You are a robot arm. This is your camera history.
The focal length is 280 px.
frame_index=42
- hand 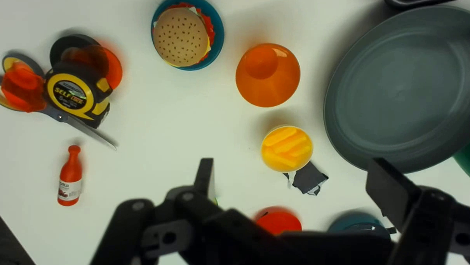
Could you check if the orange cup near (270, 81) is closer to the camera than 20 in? Yes
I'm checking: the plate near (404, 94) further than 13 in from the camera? Yes
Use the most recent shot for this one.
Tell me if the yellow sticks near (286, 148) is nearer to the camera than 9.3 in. No
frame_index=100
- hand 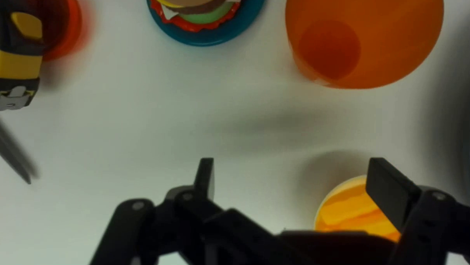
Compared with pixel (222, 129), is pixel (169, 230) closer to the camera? Yes
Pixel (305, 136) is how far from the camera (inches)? 8.9
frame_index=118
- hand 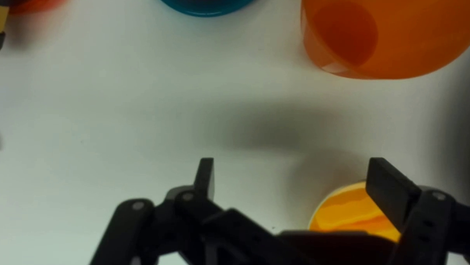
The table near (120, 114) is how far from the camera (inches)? 8.3
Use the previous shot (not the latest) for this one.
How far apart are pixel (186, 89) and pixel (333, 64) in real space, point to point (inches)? 4.6
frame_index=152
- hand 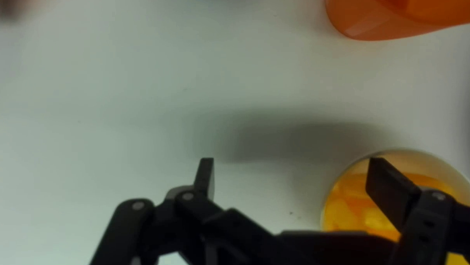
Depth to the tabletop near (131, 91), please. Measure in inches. 7.5
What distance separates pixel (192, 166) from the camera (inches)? 7.5
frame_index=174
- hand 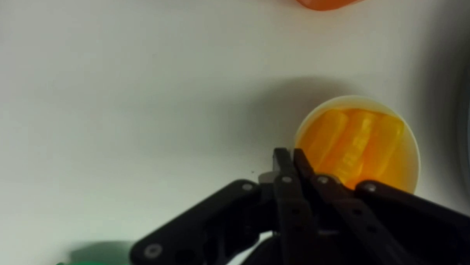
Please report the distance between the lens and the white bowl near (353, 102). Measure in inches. 6.8
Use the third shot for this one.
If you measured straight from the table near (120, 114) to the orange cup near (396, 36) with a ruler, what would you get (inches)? 7.5
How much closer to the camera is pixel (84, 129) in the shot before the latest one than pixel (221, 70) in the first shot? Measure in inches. 8.7
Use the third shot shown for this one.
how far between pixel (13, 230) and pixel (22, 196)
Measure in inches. 1.1
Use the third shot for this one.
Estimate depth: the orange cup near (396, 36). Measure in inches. 6.6
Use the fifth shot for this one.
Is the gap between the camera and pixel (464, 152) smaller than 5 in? No
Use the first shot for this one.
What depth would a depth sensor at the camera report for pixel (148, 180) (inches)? 19.8
